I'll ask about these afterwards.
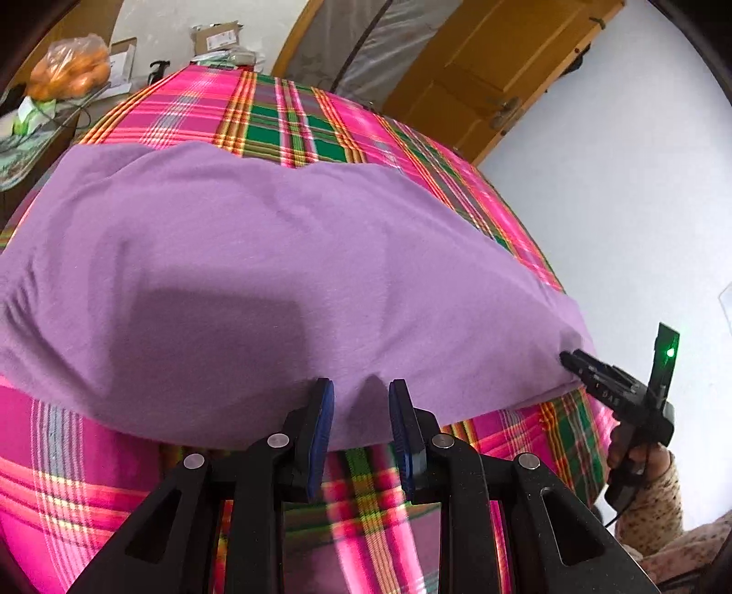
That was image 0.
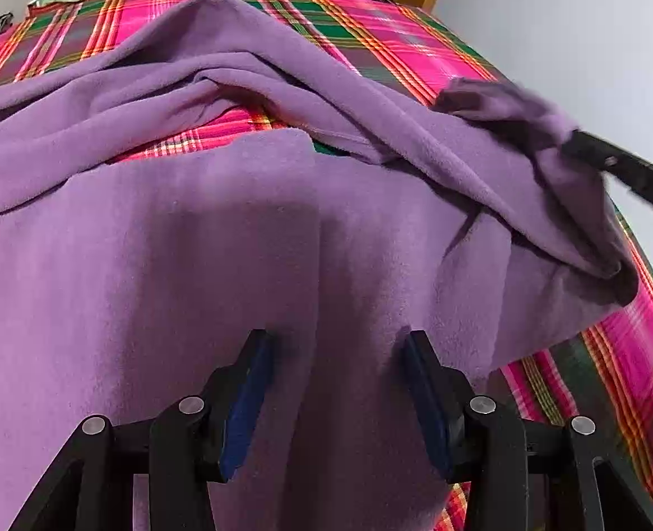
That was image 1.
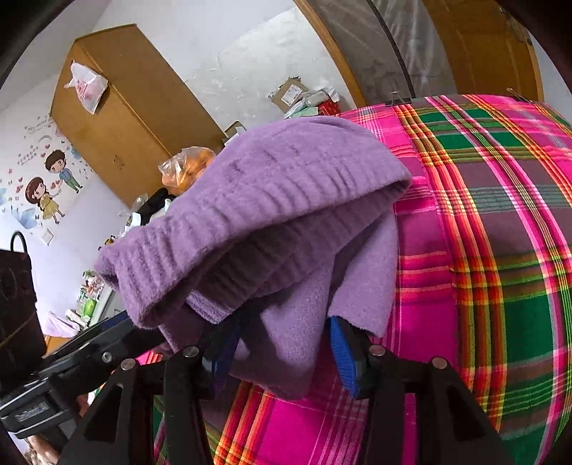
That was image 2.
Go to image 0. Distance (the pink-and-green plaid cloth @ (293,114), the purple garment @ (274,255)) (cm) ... 28
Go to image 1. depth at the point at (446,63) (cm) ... 32
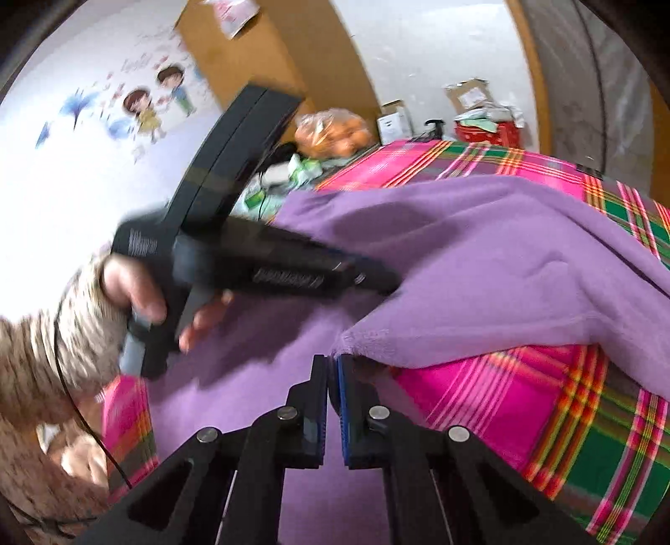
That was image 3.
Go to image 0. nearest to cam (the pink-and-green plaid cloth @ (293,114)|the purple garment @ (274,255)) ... purple garment
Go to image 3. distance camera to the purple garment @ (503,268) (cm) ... 16
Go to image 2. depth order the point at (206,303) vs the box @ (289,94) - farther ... box @ (289,94)
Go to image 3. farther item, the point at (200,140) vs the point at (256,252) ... point at (200,140)
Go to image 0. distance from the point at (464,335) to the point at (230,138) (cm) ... 26
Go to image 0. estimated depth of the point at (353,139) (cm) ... 32
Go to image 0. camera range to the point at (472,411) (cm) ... 17
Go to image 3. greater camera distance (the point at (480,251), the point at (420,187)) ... point at (420,187)
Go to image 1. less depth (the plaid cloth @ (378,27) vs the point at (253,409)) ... point at (253,409)
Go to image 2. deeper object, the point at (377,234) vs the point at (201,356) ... point at (377,234)
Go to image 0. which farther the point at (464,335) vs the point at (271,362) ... point at (464,335)
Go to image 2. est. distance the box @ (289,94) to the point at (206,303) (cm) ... 131
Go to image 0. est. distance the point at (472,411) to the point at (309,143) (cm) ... 29
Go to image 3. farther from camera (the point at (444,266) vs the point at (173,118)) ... point at (173,118)
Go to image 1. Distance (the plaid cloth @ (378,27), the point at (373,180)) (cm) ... 30
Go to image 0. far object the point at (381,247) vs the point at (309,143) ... point at (309,143)
